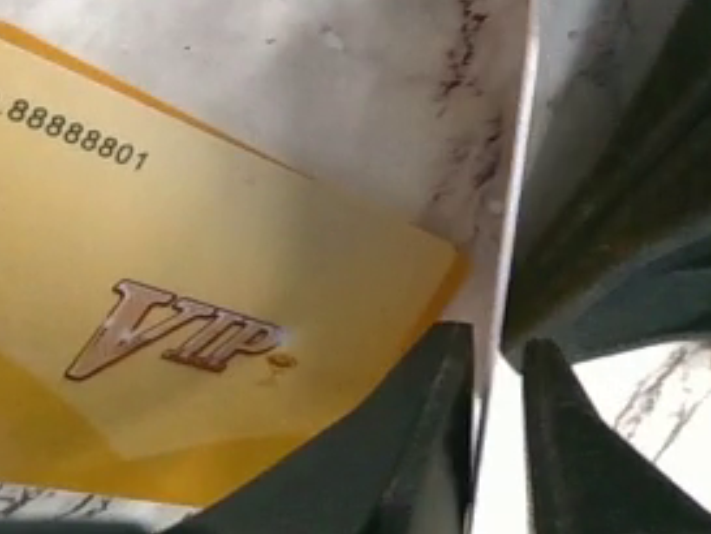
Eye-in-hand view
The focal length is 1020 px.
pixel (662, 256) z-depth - 15 centimeters
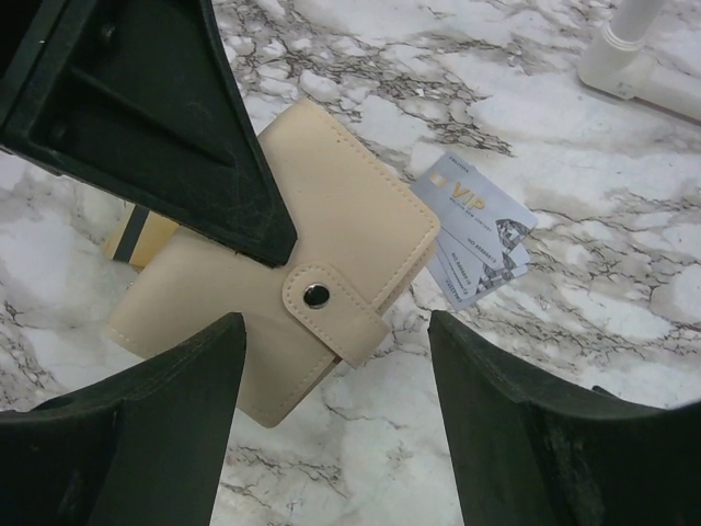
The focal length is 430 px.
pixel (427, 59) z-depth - 36 centimeters
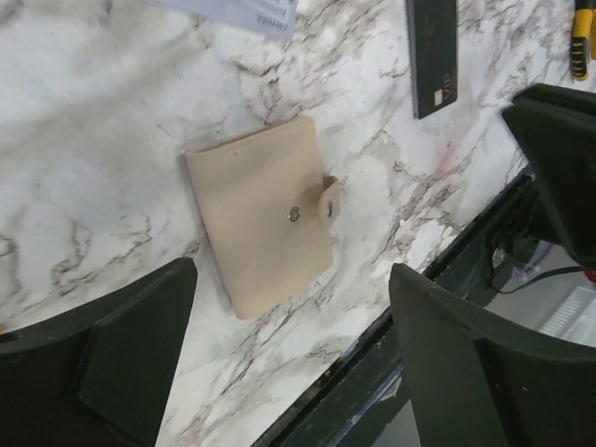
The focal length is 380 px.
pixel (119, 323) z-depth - 9 centimeters
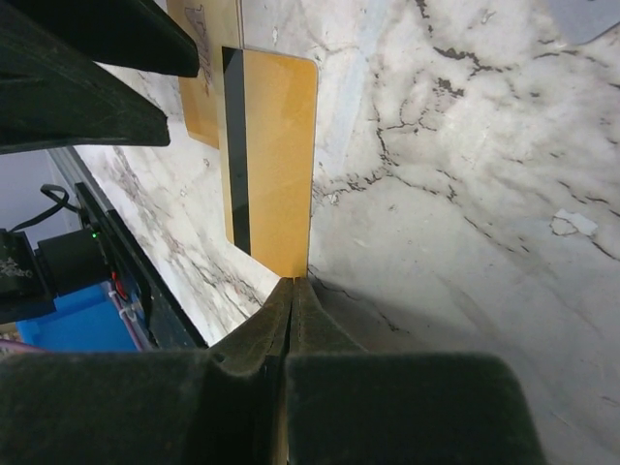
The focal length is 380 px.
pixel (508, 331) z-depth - 9 centimeters
